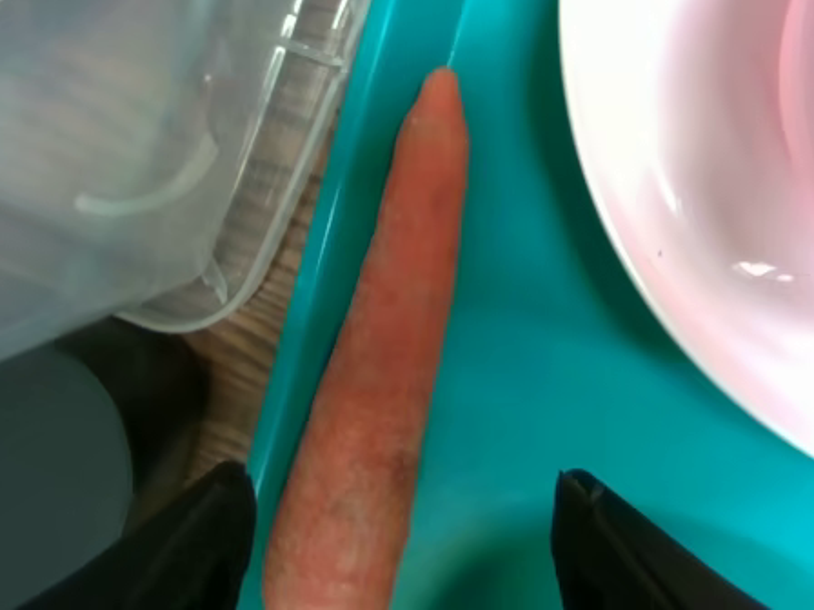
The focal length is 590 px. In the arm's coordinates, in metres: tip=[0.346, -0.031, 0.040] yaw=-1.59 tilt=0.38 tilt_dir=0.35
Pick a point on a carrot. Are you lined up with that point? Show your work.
Carrot: at (344, 511)
Where the gripper would land: (417, 439)
Gap right in the image ≈ -0.014 m
Gap up in the image ≈ -0.013 m
Image right, in the arm's axes = (cos(yaw), sin(yaw)) = (cos(-1.59), sin(-1.59)) = (-0.019, -1.000)
Image up, in the arm's axes = (-sin(yaw), cos(yaw)) = (1.000, -0.019)
Move = gap right × image right + gap up × image up = -0.014 × (-0.019, -1.000) + (-0.013) × (1.000, -0.019) = (-0.013, 0.014) m
Goal = tip + move = (0.346, -0.031) + (-0.013, 0.014) = (0.333, -0.017) m
Distance to move = √((-0.013)² + 0.014²) = 0.019 m
Lined up (within 0.02 m)? 0.019 < 0.02, so yes
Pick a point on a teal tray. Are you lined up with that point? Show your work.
Teal tray: at (571, 391)
Where the gripper would land: (417, 439)
Gap right in the image ≈ 0.032 m
Gap up in the image ≈ 0.007 m
Image right, in the arm's axes = (cos(yaw), sin(yaw)) = (cos(-1.59), sin(-1.59)) = (-0.019, -1.000)
Image up, in the arm's axes = (-sin(yaw), cos(yaw)) = (1.000, -0.019)
Move = gap right × image right + gap up × image up = 0.032 × (-0.019, -1.000) + 0.007 × (1.000, -0.019) = (0.006, -0.032) m
Goal = tip + move = (0.346, -0.031) + (0.006, -0.032) = (0.352, -0.063) m
Distance to move = √(0.006² + (-0.032)²) = 0.033 m
Lined up (within 0.02 m)? 0.033 ≥ 0.02, so no
